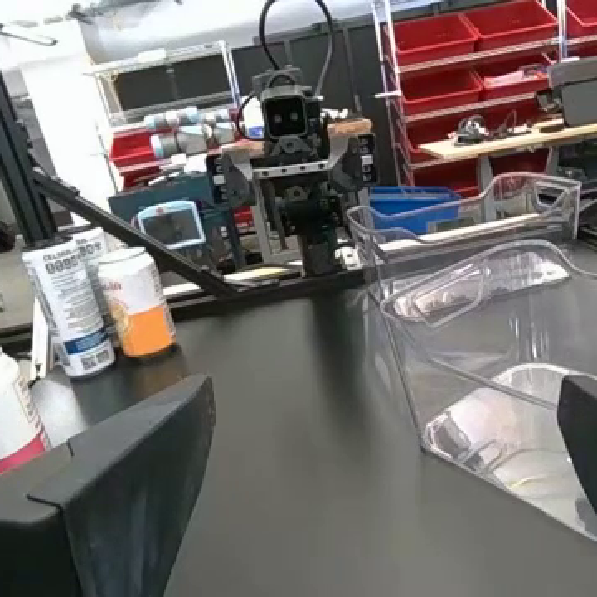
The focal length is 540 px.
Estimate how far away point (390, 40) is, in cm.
257.9
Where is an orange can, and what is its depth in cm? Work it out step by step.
Pixel: (130, 281)
Opposite edges: (120, 249), (152, 354)
Size in the image = sqrt((152 - 120)^2 + (354 - 249)^2) = 110 px
Actual size ≈ 12.4 cm
Depth = focal length * actual size / size in the image = 540 * 12.4 / 110 = 60.9 cm
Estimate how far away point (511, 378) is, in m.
0.44
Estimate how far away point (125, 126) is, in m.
2.61
